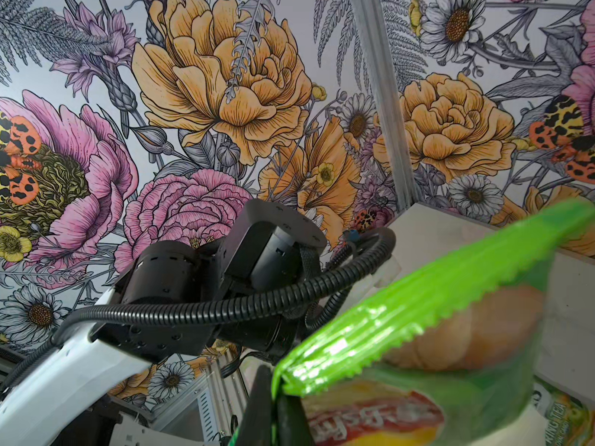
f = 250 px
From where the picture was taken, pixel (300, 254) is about 18.5 centimetres away.
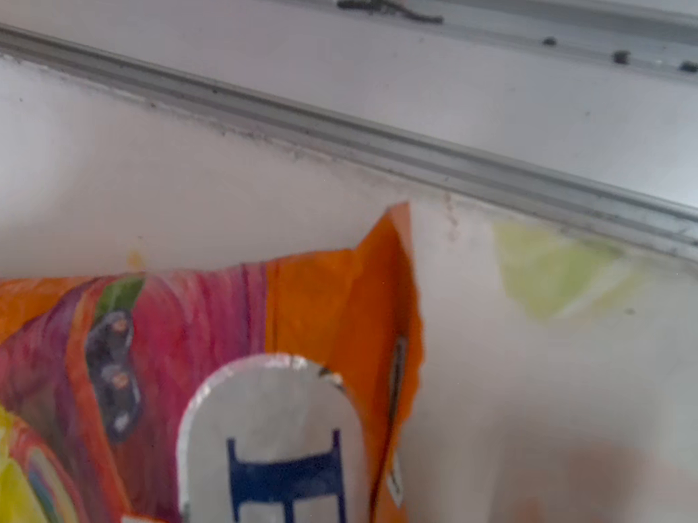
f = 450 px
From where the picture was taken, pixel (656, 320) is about 8.6 centimetres away.
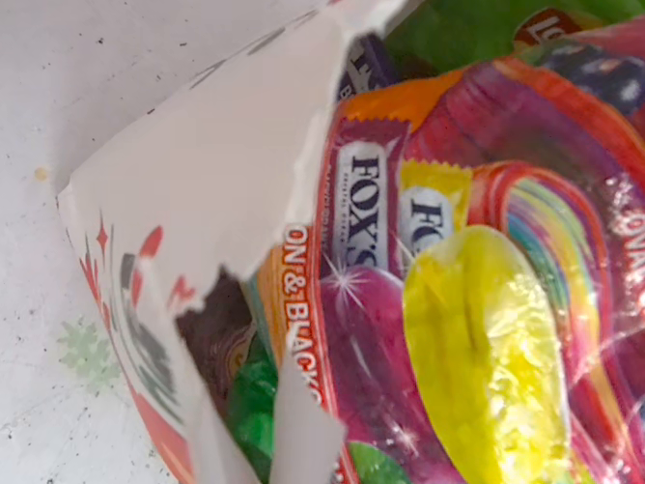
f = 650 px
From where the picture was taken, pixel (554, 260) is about 12.6 centimetres away.
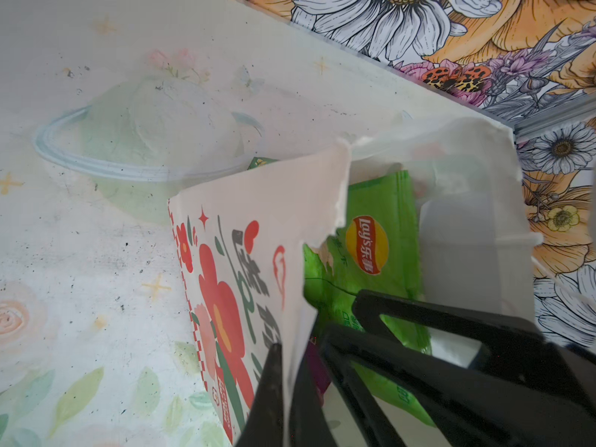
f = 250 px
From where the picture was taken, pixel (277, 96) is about 40.5 centimetres away.
